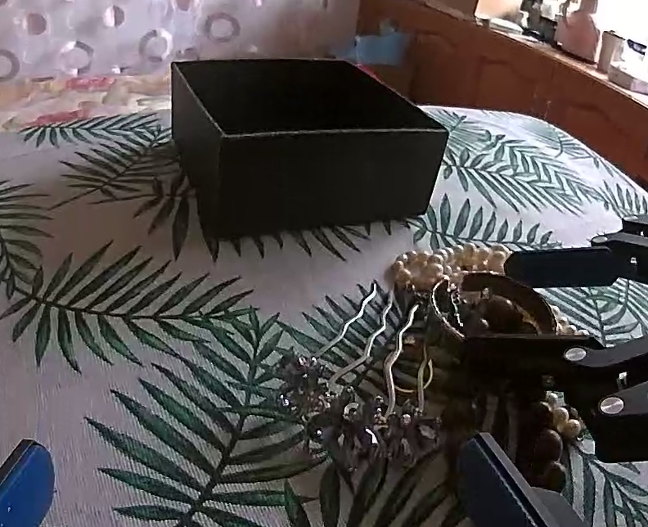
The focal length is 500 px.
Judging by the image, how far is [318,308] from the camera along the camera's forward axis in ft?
0.72

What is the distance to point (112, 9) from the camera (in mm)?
1686

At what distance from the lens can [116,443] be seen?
0.15 meters

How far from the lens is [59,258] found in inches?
8.52

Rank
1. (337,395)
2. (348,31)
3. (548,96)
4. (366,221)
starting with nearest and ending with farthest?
(337,395) < (366,221) < (548,96) < (348,31)

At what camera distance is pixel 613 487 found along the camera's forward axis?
16.4 centimetres

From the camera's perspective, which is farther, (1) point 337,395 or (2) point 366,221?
(2) point 366,221

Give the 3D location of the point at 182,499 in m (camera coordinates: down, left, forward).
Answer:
(0.073, 0.042, 0.139)

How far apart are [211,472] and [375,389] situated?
2.79 inches

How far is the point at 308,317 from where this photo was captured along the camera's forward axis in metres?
0.21

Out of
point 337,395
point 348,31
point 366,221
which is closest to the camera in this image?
point 337,395

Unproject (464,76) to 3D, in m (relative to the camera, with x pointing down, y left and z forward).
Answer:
(-0.681, -0.525, 1.707)

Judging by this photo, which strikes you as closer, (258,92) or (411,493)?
(411,493)

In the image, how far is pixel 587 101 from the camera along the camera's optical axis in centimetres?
128.5

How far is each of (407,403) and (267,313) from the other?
0.234 ft

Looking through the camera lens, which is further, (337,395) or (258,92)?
(258,92)

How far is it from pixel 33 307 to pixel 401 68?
1.94 metres

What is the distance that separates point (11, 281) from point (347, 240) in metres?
0.17

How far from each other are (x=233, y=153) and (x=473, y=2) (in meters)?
1.76

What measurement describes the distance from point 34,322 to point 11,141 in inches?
7.87

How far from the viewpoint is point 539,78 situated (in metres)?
1.42

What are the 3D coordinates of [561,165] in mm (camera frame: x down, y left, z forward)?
(-91, -220, 421)

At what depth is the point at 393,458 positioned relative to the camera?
0.537 feet
